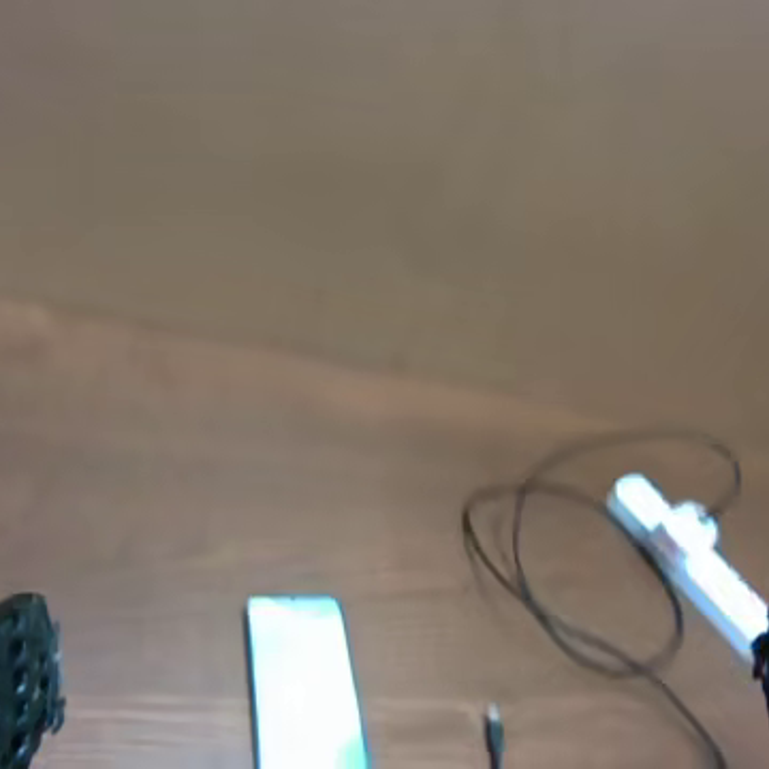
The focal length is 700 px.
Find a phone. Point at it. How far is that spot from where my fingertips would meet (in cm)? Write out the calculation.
Where the fingertips would meet: pixel (383, 630), depth: about 9.5 cm
Phone: pixel (306, 705), depth: about 47.8 cm
Forward = object depth - fingertip depth = 47.8 - 9.5 = 38.3 cm
Right of the fingertips: about -5.7 cm
Down from the fingertips: about 18.8 cm
Straight-line distance = sqrt(forward^2 + right^2 + down^2) = sqrt(38.3^2 + (-5.7)^2 + 18.8^2) = 43.0 cm
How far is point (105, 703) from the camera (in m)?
0.437
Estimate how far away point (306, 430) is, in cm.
67.4
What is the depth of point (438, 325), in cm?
76.6
